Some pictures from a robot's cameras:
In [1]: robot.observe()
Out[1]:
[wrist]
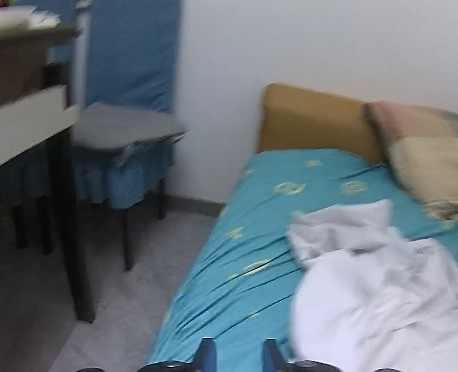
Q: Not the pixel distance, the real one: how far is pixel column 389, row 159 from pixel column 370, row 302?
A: 0.646 metres
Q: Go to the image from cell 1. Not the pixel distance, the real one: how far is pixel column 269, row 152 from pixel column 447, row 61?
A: 0.704 metres
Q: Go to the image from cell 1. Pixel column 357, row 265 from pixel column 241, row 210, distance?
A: 0.303 metres
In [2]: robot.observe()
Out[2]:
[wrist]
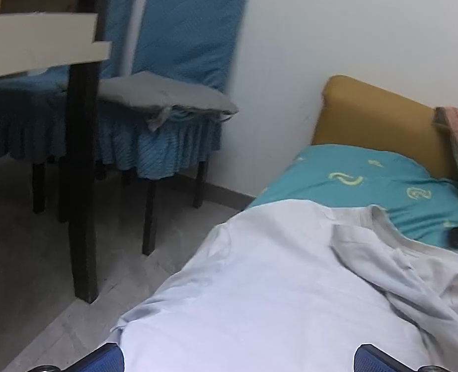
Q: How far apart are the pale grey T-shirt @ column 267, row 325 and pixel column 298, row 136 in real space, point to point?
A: 0.948 metres
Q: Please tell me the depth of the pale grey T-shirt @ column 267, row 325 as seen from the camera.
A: 0.293 metres
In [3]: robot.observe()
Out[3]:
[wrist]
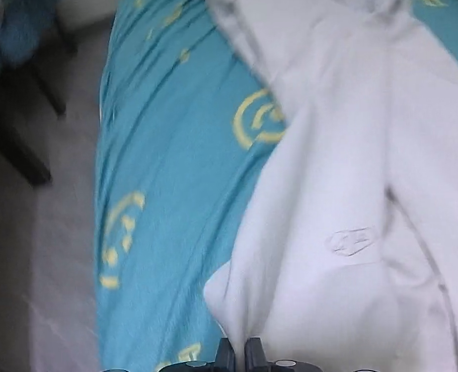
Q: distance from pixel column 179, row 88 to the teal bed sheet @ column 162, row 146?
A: 0.074 metres
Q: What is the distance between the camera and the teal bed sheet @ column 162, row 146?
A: 0.330 metres
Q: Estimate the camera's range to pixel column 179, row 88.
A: 0.367 metres
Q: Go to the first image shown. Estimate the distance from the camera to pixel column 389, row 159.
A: 1.013 metres
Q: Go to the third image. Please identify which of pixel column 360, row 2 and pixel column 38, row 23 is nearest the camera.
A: pixel column 360, row 2
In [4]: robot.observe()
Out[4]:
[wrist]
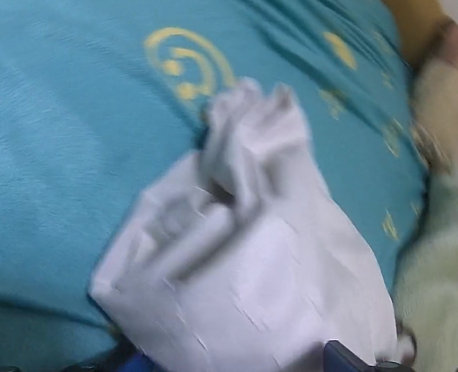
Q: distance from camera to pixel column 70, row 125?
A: 0.158 metres
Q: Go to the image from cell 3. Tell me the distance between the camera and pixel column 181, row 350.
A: 0.224 metres
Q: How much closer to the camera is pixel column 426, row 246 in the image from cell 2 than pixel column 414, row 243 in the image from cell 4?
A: 0.130 metres
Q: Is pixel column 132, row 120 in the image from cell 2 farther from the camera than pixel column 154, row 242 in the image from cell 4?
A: yes
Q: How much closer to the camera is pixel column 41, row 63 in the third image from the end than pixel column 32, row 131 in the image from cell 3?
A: 0.528 metres
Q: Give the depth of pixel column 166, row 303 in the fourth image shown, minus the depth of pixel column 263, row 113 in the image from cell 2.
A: -1.081 metres
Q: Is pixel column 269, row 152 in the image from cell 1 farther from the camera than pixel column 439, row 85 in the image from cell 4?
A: yes
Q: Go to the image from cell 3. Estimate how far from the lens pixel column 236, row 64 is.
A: 0.371 metres
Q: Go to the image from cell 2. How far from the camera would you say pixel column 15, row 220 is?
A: 1.063 metres
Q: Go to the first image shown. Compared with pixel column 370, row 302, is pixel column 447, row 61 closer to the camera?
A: no
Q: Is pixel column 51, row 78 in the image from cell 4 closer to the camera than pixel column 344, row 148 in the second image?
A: yes
